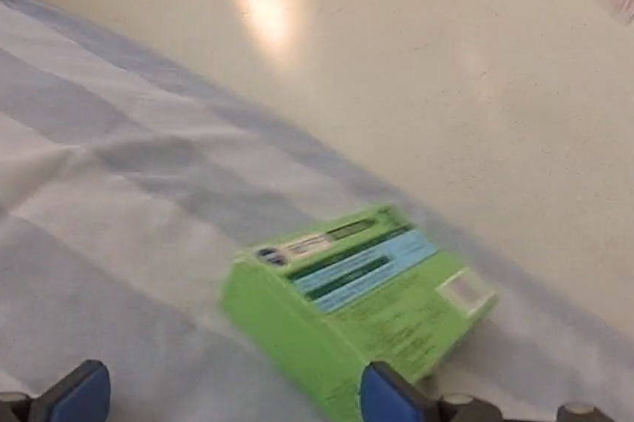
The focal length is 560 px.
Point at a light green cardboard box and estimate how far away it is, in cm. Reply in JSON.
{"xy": [353, 291], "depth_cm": 19.5}
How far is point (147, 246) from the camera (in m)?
0.208
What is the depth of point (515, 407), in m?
0.228
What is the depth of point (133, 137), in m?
0.266
